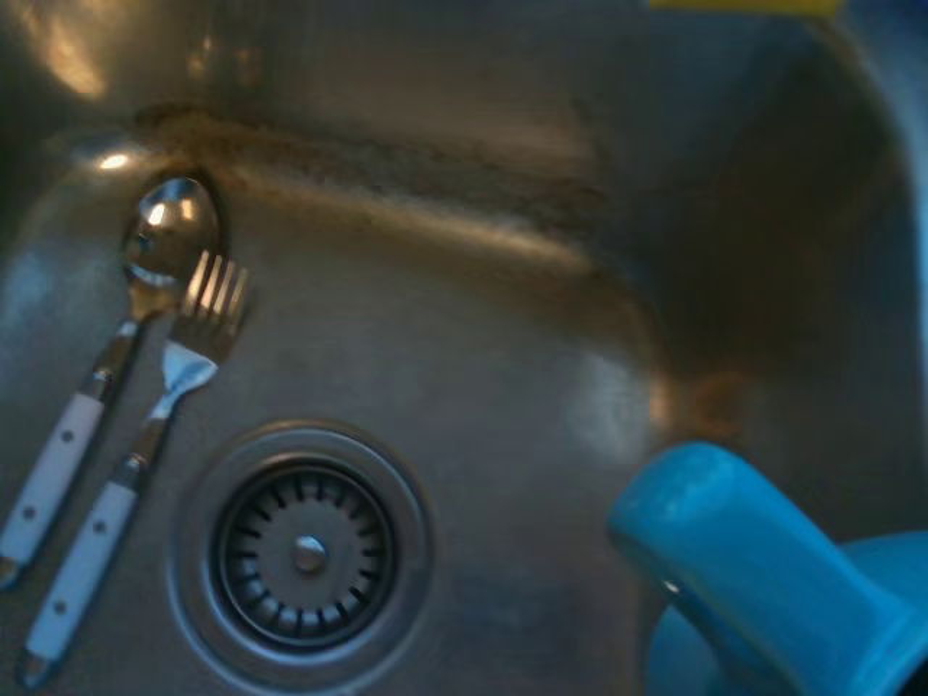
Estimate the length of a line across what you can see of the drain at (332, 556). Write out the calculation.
Real size ≈ 12.1 cm
Edges: (171, 556), (432, 556)
Size in pixels = 432 - 171 = 261 px
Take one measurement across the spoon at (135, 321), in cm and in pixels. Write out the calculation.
Real size ≈ 19.7 cm
Edges: (30, 562), (197, 181)
Size in pixels = √((197 - 30)² + (562 - 181)²) = 416 px
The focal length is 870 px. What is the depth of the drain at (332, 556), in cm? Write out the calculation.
Distance from the camera = focal length · real size / size in pixels = 870 · 12.1 / 261 = 40.3 cm
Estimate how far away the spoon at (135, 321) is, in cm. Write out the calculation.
Distance from the camera = focal length · real size / size in pixels = 870 · 19.7 / 416 = 41.2 cm
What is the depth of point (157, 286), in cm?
43.3
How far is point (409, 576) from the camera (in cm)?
41.2
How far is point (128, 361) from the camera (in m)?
0.423
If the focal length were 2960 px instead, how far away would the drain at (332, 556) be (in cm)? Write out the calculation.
Distance from the camera = focal length · real size / size in pixels = 2960 · 12.1 / 261 = 137.2 cm
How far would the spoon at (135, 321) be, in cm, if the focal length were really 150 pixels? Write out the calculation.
Distance from the camera = focal length · real size / size in pixels = 150 · 19.7 / 416 = 7.1 cm
